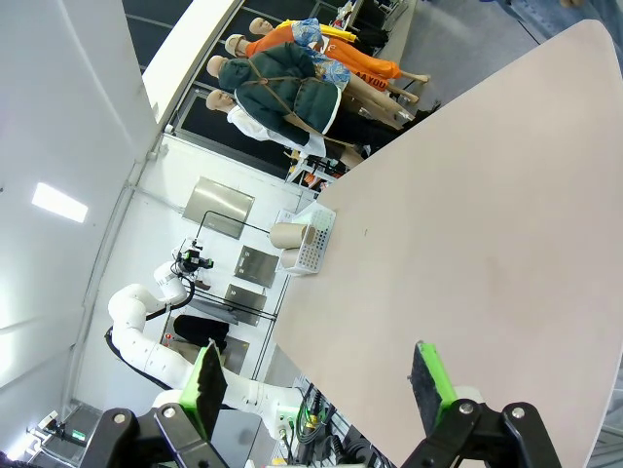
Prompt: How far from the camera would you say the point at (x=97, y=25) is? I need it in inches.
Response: 64.1 in

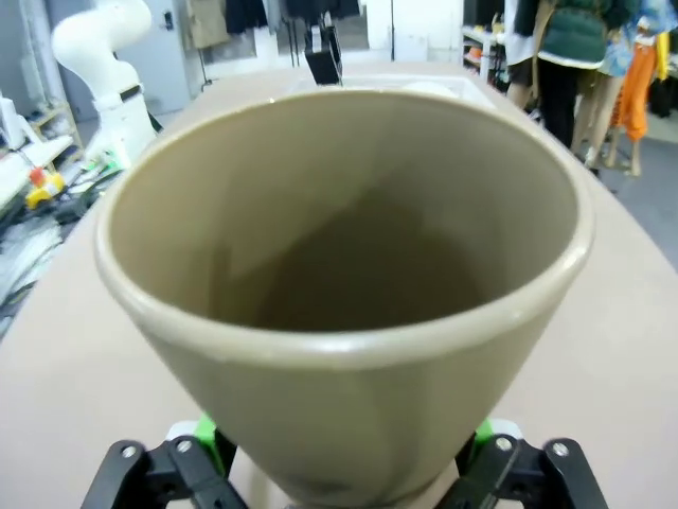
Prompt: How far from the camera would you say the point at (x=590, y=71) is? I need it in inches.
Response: 57.2 in

